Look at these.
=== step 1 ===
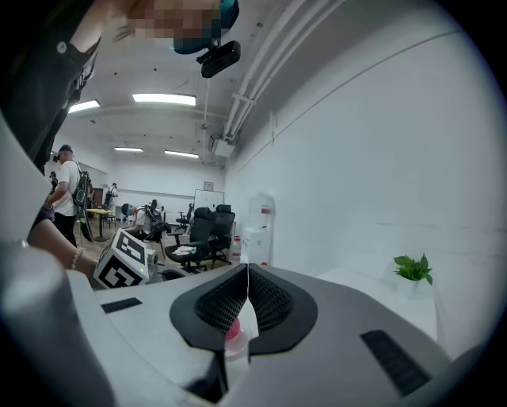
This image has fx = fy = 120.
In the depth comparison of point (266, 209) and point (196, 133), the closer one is point (266, 209).
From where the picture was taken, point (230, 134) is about 2.53 m away.
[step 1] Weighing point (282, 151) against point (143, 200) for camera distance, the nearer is point (282, 151).
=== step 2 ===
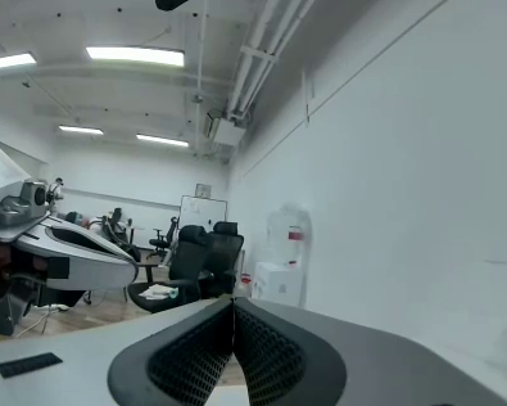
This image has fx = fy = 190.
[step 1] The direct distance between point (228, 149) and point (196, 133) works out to 1.27 m.
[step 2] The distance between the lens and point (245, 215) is 3.17 m.
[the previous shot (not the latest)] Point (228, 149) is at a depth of 3.20 m.
